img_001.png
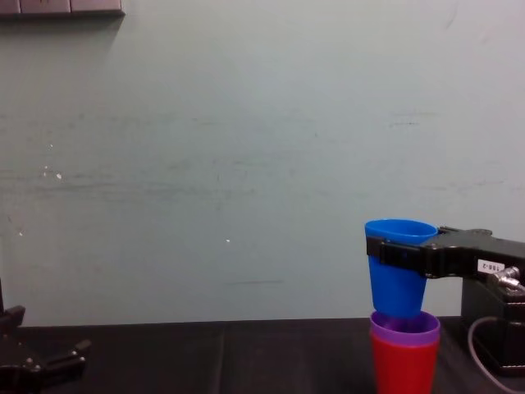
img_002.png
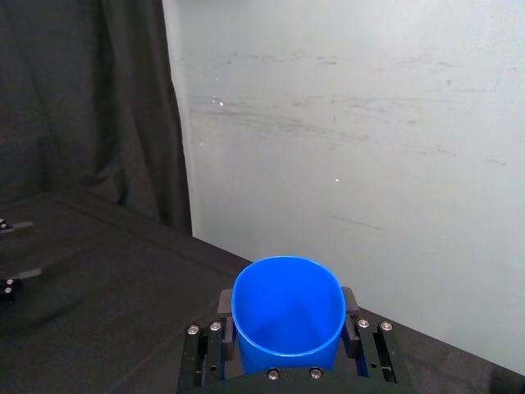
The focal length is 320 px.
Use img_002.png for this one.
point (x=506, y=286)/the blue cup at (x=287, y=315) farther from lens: point (x=506, y=286)
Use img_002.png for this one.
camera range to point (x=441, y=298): 64.1 centimeters
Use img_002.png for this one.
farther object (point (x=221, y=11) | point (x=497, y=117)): point (x=221, y=11)
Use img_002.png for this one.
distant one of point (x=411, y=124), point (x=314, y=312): point (x=411, y=124)
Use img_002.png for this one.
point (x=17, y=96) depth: 66.7 centimeters
